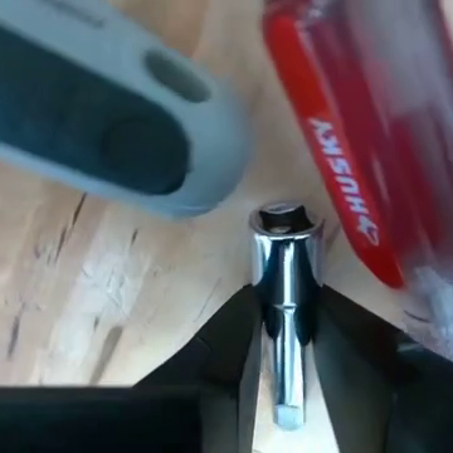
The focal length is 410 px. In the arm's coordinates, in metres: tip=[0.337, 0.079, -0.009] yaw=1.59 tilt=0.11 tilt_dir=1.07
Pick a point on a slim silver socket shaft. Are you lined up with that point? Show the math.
Slim silver socket shaft: pixel (286, 296)
Where the gripper would land: (284, 296)
Offset right in the picture ≈ -0.003 m
Offset up in the picture ≈ 0.009 m
Picture right, in the arm's axes = (cos(yaw), sin(yaw)) = (cos(1.59), sin(1.59)) = (-0.019, 1.000)
Picture up, in the arm's axes = (-sin(yaw), cos(yaw)) = (-1.000, -0.019)
Move = offset right * picture right + offset up * picture up = -0.003 * (-0.019, 1.000) + 0.009 * (-1.000, -0.019) = (-0.009, -0.003) m
Goal = tip + move = (0.337, 0.079) + (-0.009, -0.003) = (0.328, 0.076) m
Distance to move = sqrt((-0.009)^2 + (-0.003)^2) = 0.009 m
Lined up (within 0.02 m)? 0.009 < 0.02, so yes
